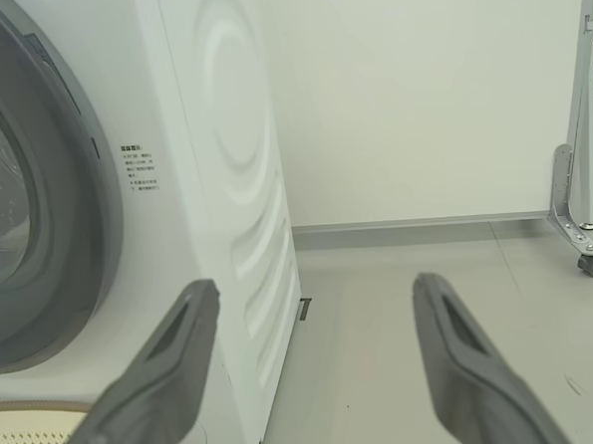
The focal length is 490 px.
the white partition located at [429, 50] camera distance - 98 cm
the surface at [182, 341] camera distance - 9 cm
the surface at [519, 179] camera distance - 107 cm
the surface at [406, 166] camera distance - 108 cm
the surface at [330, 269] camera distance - 112 cm
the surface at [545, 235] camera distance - 113 cm
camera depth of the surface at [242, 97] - 65 cm
